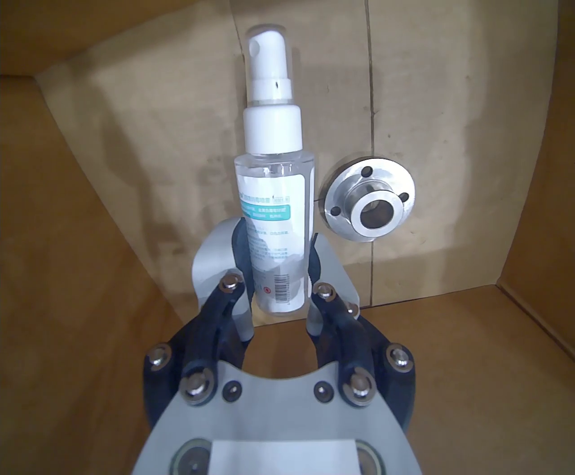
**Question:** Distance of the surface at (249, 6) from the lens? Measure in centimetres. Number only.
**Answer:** 9.2

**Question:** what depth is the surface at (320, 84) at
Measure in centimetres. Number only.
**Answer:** 11.1

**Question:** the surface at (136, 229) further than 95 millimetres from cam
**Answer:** yes

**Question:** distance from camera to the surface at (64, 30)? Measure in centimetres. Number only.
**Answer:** 7.8

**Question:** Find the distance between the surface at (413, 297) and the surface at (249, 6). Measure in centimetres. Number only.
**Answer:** 23.0

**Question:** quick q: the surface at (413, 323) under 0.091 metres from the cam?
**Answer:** no

